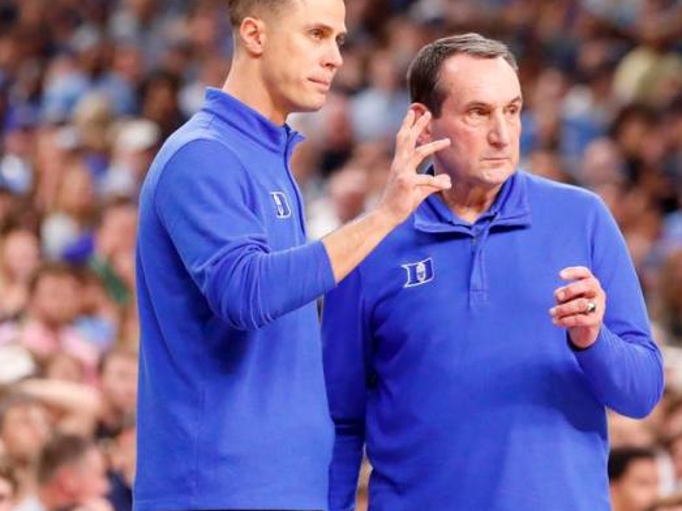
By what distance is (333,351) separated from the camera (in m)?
8.48

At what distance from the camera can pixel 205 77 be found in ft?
103

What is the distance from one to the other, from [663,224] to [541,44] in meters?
6.78

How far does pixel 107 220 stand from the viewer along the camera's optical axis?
76.2 ft

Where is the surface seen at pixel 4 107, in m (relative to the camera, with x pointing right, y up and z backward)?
(-2.17, 0.96, -31.02)

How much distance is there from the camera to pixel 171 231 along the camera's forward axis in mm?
7794

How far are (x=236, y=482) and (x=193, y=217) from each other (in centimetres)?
44

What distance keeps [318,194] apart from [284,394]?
795 inches

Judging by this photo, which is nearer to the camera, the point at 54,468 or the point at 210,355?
the point at 210,355

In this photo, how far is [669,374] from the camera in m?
22.0

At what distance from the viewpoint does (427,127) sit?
8.35m

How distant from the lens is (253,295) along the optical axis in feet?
24.6

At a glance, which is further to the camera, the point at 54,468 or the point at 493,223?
the point at 54,468

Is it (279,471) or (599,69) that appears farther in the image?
(599,69)

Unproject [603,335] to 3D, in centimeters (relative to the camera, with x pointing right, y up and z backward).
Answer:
(44, -13, -804)

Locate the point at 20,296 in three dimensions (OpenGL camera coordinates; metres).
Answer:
(-1.47, -0.19, -21.99)

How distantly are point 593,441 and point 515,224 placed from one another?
0.40 metres

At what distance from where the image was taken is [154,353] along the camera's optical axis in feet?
25.8

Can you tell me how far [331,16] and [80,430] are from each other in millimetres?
8304

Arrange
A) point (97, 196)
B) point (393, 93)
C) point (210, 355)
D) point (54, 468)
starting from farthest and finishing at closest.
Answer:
point (393, 93), point (97, 196), point (54, 468), point (210, 355)

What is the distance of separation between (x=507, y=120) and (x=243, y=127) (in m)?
0.54

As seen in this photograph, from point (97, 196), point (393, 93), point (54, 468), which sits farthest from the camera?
point (393, 93)

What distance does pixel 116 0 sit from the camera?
35226mm
